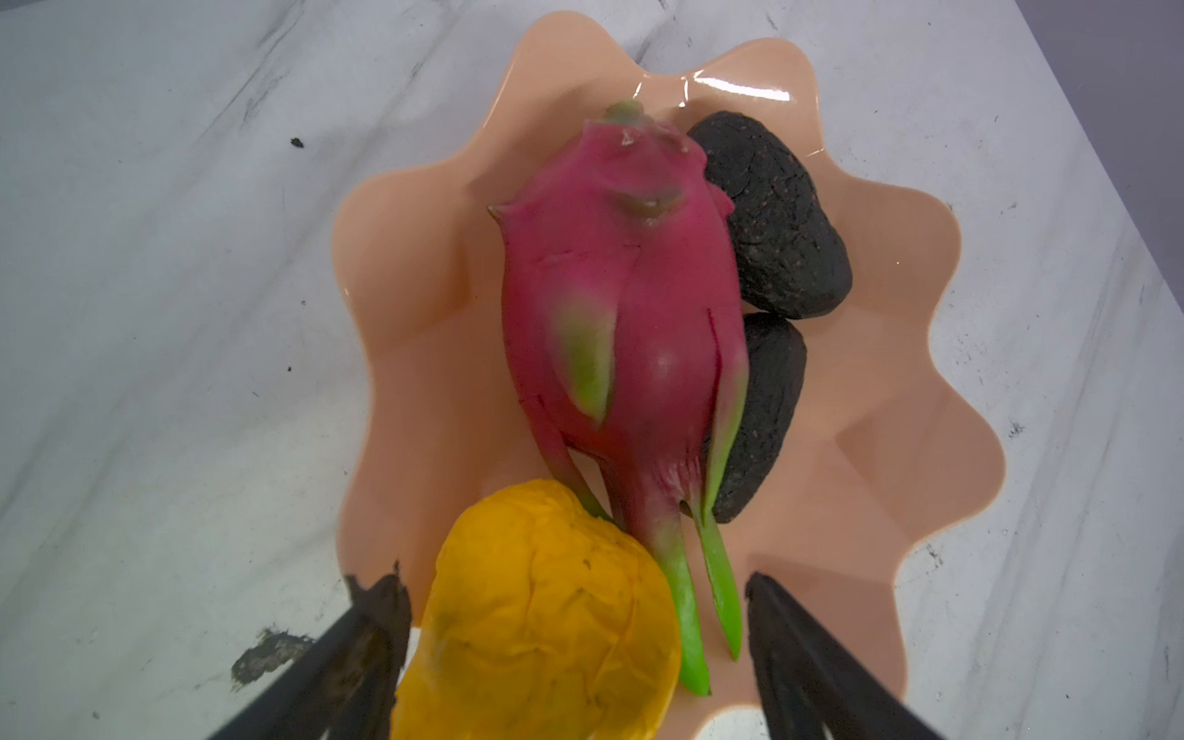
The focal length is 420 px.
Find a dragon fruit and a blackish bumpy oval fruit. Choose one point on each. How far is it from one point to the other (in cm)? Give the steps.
Dragon fruit: at (622, 322), depth: about 11.6 cm
Blackish bumpy oval fruit: at (791, 253), depth: about 15.8 cm
Difference across the image: about 7.4 cm
Depth difference = 15.8 - 11.6 = 4.2 cm
Distance = sqrt(difference across the image^2 + depth difference^2) = sqrt(7.4^2 + 4.2^2) = 8.5 cm
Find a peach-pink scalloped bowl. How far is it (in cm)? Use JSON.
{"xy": [890, 466], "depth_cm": 18.9}
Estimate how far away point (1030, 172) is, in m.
0.282
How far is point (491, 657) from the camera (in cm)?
9.2
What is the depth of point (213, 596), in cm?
16.3
